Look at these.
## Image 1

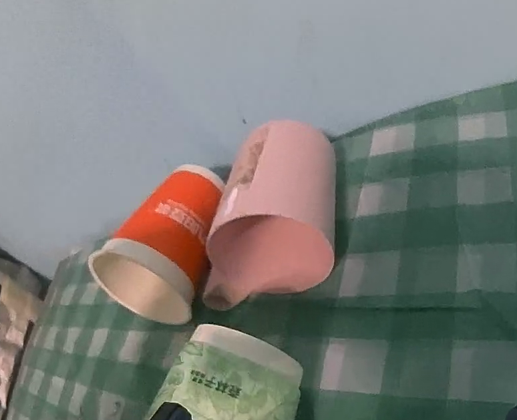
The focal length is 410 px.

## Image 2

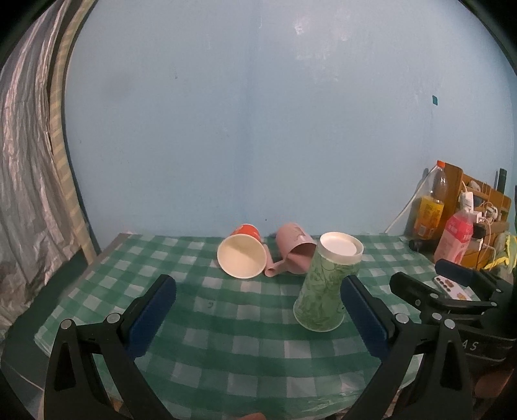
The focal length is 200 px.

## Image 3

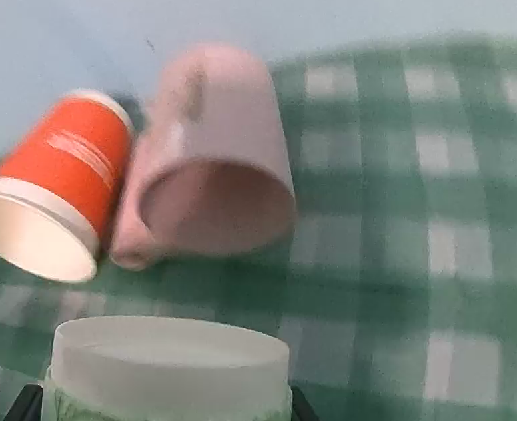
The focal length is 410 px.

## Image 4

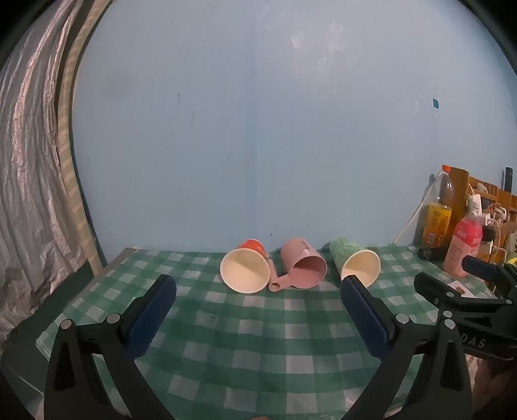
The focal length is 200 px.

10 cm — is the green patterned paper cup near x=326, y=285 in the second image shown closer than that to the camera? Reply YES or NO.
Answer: NO.
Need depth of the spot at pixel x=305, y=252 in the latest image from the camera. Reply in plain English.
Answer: The spot at pixel x=305, y=252 in the latest image has a depth from the camera of 34.9 cm.
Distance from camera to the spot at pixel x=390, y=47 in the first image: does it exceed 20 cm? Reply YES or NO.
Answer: YES.
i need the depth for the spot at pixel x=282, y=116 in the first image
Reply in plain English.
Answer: Relative to the camera, the spot at pixel x=282, y=116 in the first image sits at a depth of 34.4 cm.
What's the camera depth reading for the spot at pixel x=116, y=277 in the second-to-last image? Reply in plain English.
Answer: The picture puts the spot at pixel x=116, y=277 in the second-to-last image at a depth of 23.1 cm.
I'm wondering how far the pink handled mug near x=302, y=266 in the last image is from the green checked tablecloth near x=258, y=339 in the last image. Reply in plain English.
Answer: The estimated distance from the pink handled mug near x=302, y=266 in the last image to the green checked tablecloth near x=258, y=339 in the last image is 19.2 cm.
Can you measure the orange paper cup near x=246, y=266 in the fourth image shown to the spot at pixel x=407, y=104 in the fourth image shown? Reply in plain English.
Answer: The Euclidean distance from the orange paper cup near x=246, y=266 in the fourth image shown to the spot at pixel x=407, y=104 in the fourth image shown measures 60.2 cm.
